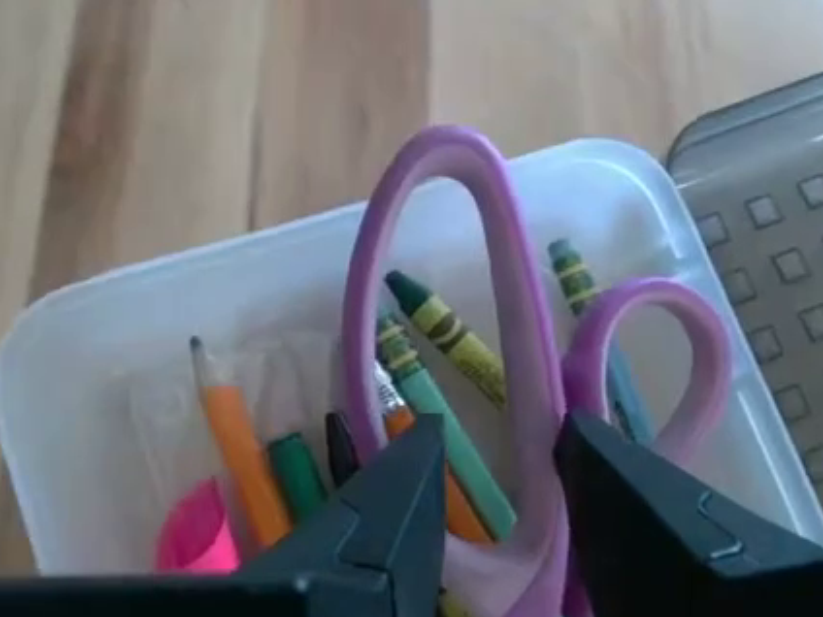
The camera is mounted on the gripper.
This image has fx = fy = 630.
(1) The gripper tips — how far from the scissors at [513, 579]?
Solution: 2.5 centimetres
